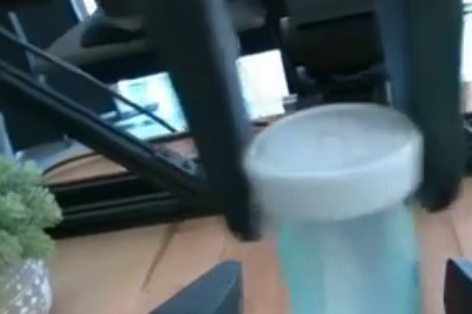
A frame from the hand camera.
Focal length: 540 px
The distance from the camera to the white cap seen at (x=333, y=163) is 7.5 centimetres.
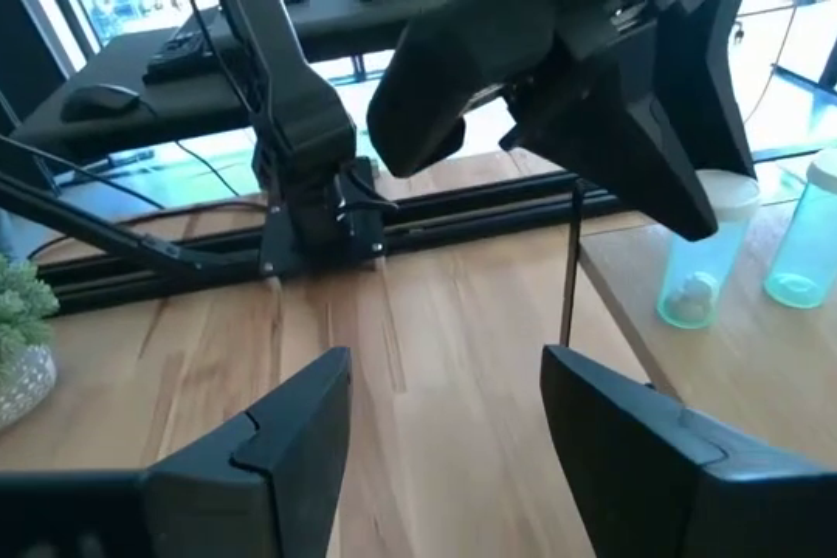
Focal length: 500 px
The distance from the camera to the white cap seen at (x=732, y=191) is 17.7 centimetres.
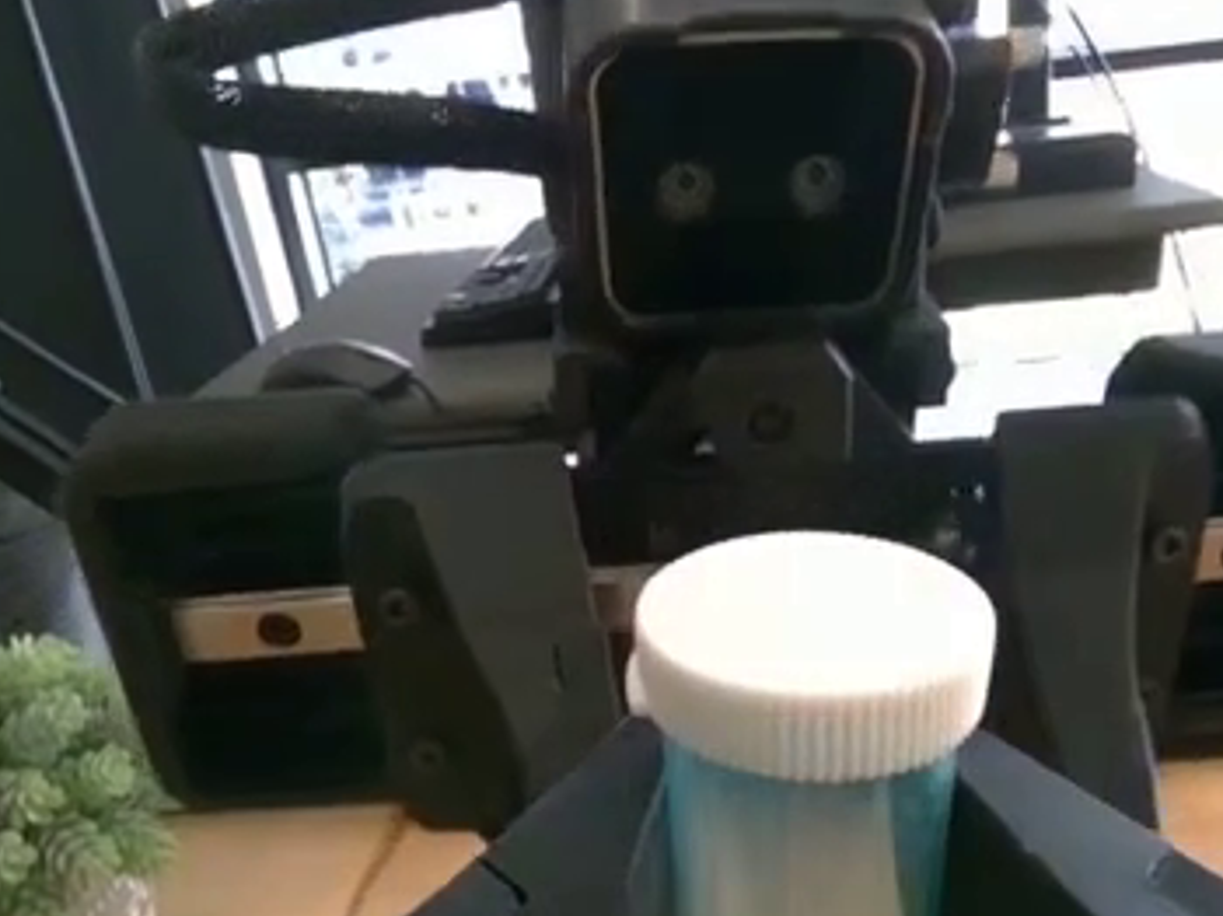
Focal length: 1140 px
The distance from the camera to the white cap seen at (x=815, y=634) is 8.6 centimetres.
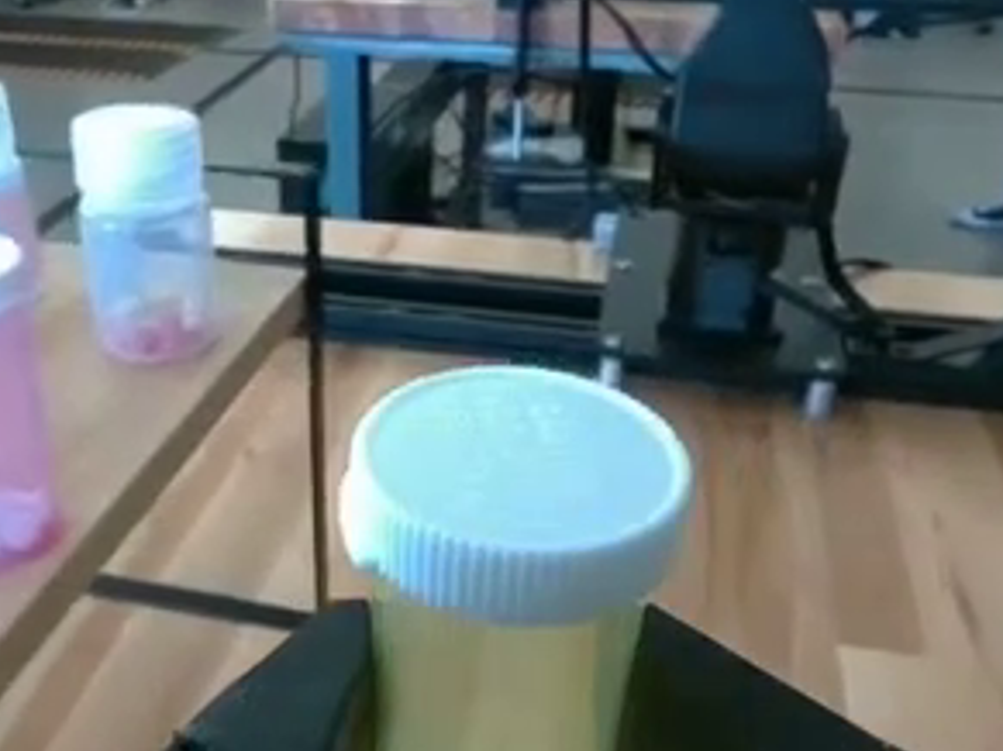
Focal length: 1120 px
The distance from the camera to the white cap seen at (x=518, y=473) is 8.9 centimetres.
